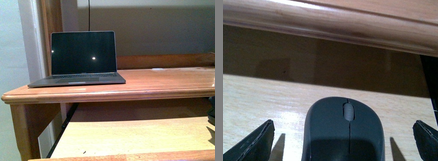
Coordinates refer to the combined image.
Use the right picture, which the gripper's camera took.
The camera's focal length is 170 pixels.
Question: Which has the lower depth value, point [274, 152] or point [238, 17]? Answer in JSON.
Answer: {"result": "point [238, 17]"}

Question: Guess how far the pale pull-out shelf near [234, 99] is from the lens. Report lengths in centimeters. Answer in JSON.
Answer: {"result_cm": 13.9}

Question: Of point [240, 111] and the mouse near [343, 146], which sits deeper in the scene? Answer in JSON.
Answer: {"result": "point [240, 111]"}

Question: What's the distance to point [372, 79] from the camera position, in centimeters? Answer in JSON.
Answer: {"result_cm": 17.4}

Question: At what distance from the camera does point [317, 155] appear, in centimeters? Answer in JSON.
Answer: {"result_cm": 9.7}

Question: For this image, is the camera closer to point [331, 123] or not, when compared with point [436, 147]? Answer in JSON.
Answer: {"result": false}

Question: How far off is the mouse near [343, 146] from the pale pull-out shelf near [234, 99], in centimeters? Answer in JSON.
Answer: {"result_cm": 9.8}

